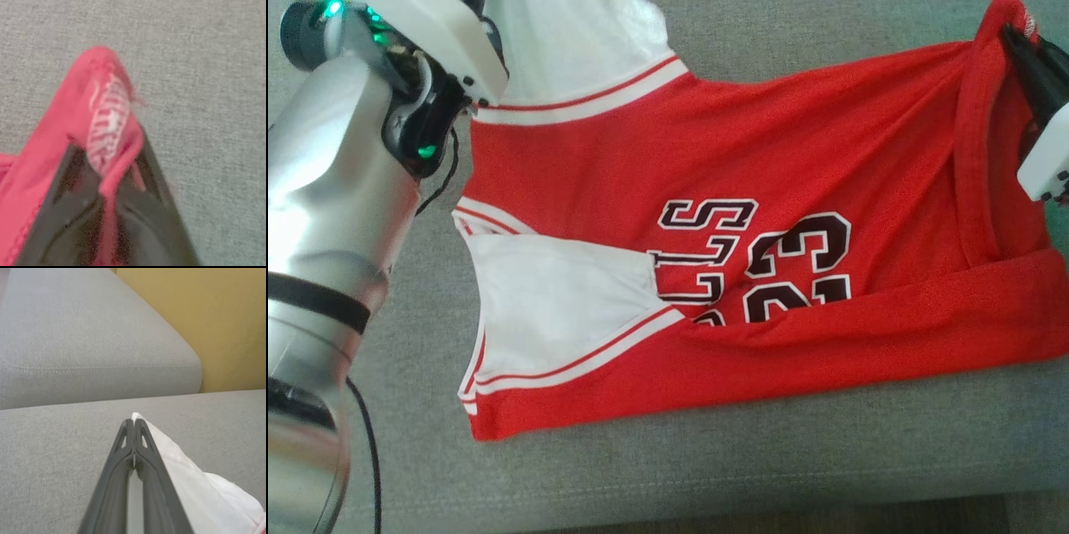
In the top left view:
Which is nearer to us in this shot, the spot at column 91, row 5 or the spot at column 21, row 123? The spot at column 21, row 123
What's the distance from my viewpoint to the spot at column 200, row 6 (centimetres)? Approximately 23.2 cm
how far away is the spot at column 222, row 45 from the spot at column 185, row 38
Report lengths in centimetres. Approximately 1.8 cm
How far would I have to move to get from the spot at column 200, row 6 to the spot at column 130, row 5 in a straight line (centimetres)? Approximately 3.6 cm
What's the z-distance of the spot at column 130, row 5 from the camera (centimetres)? Approximately 23.6 cm
